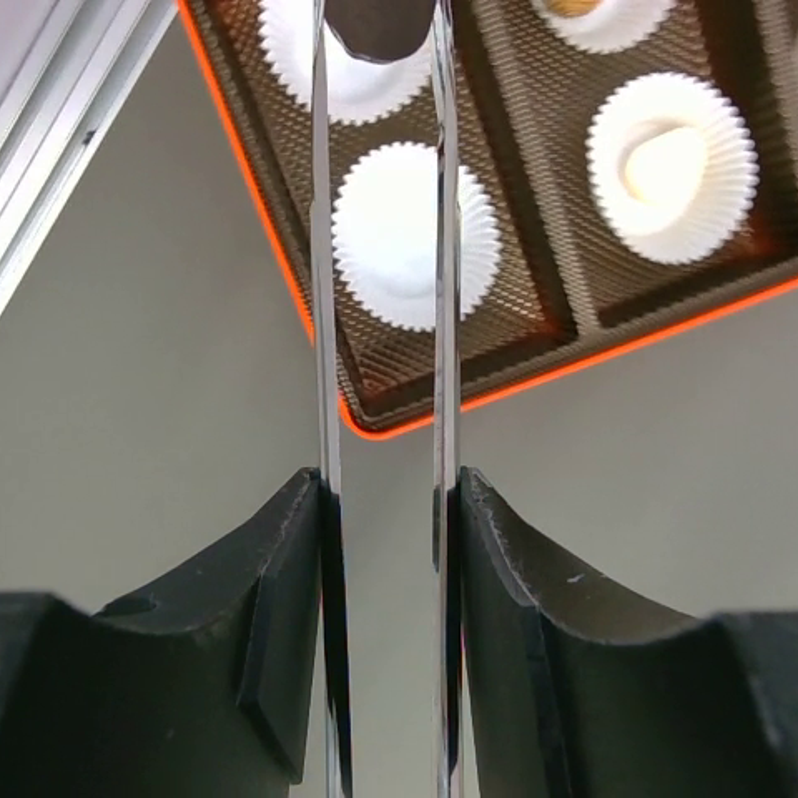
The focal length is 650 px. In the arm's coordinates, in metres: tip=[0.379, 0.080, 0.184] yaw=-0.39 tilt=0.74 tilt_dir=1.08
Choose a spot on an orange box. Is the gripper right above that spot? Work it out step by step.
Orange box: at (394, 416)
Spot straight below the gripper: (367, 406)
Gap right in the picture ≈ 0.011 m
Gap up in the picture ≈ -0.003 m
Picture right, in the arm's axes = (cos(yaw), sin(yaw)) = (cos(-0.39), sin(-0.39)) = (0.925, -0.380)
Picture up, in the arm's axes = (-sin(yaw), cos(yaw)) = (0.380, 0.925)
Move = gap right × picture right + gap up × picture up = 0.011 × (0.925, -0.380) + (-0.003) × (0.380, 0.925) = (0.009, -0.007) m
New position = tip + move = (0.379, 0.080) + (0.009, -0.007) = (0.388, 0.073) m
Distance to move = √(0.009² + (-0.007)²) = 0.011 m
Lined up (within 0.02 m)? 0.011 < 0.02, so yes
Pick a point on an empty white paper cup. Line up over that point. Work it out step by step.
Empty white paper cup: at (403, 235)
Spot straight below the gripper: (367, 406)
Gap right in the picture ≈ 0.016 m
Gap up in the picture ≈ 0.071 m
Picture right, in the arm's axes = (cos(yaw), sin(yaw)) = (cos(-0.39), sin(-0.39)) = (0.925, -0.380)
Picture up, in the arm's axes = (-sin(yaw), cos(yaw)) = (0.380, 0.925)
Move = gap right × picture right + gap up × picture up = 0.016 × (0.925, -0.380) + 0.071 × (0.380, 0.925) = (0.042, 0.060) m
New position = tip + move = (0.379, 0.080) + (0.042, 0.060) = (0.421, 0.140) m
Distance to move = √(0.042² + 0.060²) = 0.073 m
Already lined up (within 0.02 m)? 0.073 ≥ 0.02, so no
